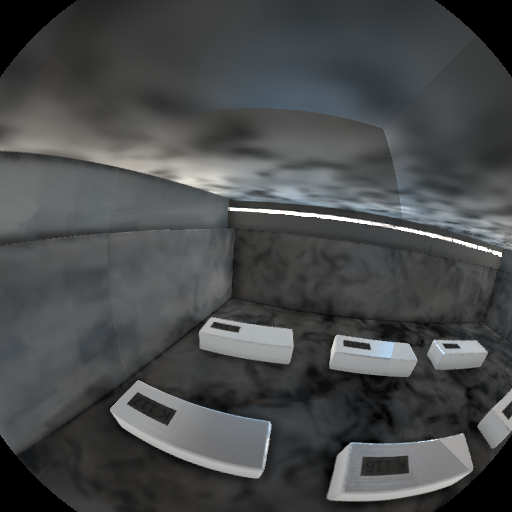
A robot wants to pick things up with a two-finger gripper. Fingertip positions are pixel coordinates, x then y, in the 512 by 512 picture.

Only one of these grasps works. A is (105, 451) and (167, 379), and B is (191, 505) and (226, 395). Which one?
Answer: B

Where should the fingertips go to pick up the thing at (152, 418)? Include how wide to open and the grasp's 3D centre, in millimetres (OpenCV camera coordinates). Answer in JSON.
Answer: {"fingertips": [[169, 473], [206, 403]], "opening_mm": 53, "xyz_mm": [-35, 94, 62]}

